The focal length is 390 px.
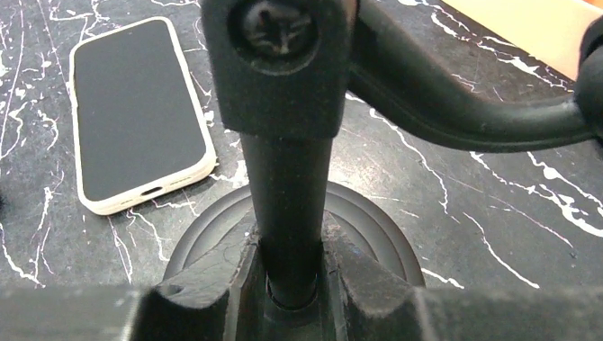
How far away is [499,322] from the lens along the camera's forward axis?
0.03 metres

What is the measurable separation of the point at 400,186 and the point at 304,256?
10.7 centimetres

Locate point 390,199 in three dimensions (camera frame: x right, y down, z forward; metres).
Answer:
(0.045, 0.015, 0.199)

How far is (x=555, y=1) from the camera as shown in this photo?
215 millimetres

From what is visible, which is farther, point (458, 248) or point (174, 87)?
point (174, 87)

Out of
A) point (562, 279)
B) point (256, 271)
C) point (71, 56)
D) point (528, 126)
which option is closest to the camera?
point (528, 126)

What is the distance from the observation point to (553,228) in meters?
0.18

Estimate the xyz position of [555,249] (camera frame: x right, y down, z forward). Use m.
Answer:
(0.116, 0.036, 0.177)

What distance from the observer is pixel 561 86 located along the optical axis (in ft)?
0.75

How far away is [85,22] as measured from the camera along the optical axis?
12.43 inches

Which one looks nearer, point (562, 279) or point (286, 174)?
point (286, 174)

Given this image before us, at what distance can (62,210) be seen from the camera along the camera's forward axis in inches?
8.48

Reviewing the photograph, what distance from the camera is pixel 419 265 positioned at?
0.18 meters

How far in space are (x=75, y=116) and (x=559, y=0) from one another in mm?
291

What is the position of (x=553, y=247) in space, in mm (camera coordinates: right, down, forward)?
(115, 35, 177)

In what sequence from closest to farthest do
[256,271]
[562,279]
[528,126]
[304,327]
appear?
[528,126] < [256,271] < [304,327] < [562,279]

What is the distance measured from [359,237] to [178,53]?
0.578 ft

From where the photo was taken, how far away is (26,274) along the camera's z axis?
19.6 cm

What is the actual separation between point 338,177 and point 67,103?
19.6 cm

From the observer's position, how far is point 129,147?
22.5 cm

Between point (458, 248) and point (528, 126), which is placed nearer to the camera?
point (528, 126)

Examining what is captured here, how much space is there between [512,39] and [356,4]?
248 mm
